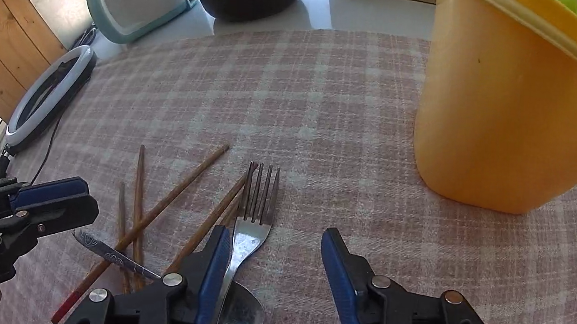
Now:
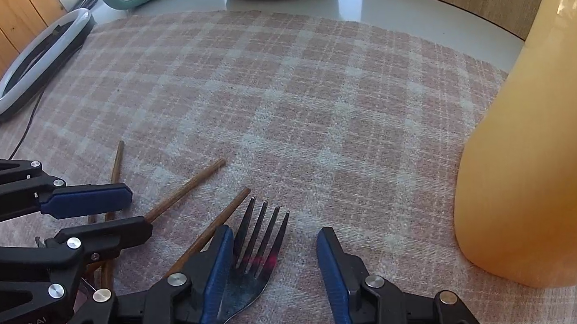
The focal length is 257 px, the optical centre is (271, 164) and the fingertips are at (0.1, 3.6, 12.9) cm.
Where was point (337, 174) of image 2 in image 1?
[314, 142]
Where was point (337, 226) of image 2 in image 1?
[319, 178]
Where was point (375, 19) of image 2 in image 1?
[339, 24]
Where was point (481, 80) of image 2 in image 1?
[431, 56]
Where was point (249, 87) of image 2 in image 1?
[241, 91]
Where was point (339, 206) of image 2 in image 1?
[319, 164]
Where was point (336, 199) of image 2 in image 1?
[316, 159]
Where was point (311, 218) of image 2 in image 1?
[298, 175]
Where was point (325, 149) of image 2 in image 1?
[304, 126]
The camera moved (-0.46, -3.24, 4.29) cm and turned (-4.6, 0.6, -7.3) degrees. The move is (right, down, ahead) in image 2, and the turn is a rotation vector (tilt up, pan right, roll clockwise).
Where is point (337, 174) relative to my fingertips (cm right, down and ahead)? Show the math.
In image 1: (314, 142)
Lens distortion: small
Without the rotation = (314, 142) rotated by (4.6, -0.6, 7.3) degrees = (315, 127)
Parallax in y = 127 - 174 = -47 px
Pixels from centre = 127 - 164 = -37 px
Depth = (focal length × move down - pixels from centre × move ahead) / parallax = (257 × (-3.24) - (-37) × 4.29) / (-47) = (-832.68 - (-158.73)) / (-47) = -673.95 / (-47) = 14.3 cm
Right of the camera = (x - centre x) × depth / focal length = (337 - 271) × 14.3 / 257 = 3.7 cm
Down from the camera = (y - centre y) × depth / focal length = (174 - 164) × 14.3 / 257 = 0.6 cm
From the fingertips = (right, down, depth) - fingertips = (3.7, 0.6, 14.3) - (0.1, 3.6, 12.9) = (3.6, -3.0, 1.4) cm
Would closing now pinch that exact spot? no
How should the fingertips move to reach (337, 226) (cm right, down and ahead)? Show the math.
In image 1: (319, 178)
Lens distortion: small
Without the rotation = (319, 178) rotated by (4.6, -0.6, 7.3) degrees = (315, 163)
Parallax in y = 163 - 226 = -63 px
Pixels from centre = 163 - 164 = -1 px
Depth = (focal length × move down - pixels from centre × move ahead) / parallax = (257 × (-3.24) - (-1) × 4.29) / (-63) = (-832.68 - (-4.29)) / (-63) = -828.39 / (-63) = 13.1 cm
Right of the camera ≈ 3.5 cm
Down from the camera ≈ 3.3 cm
From the fingertips = (right, down, depth) - fingertips = (3.5, 3.3, 13.1) - (0.1, 3.6, 12.9) = (3.4, -0.3, 0.2) cm
Would closing now pinch that exact spot? maybe
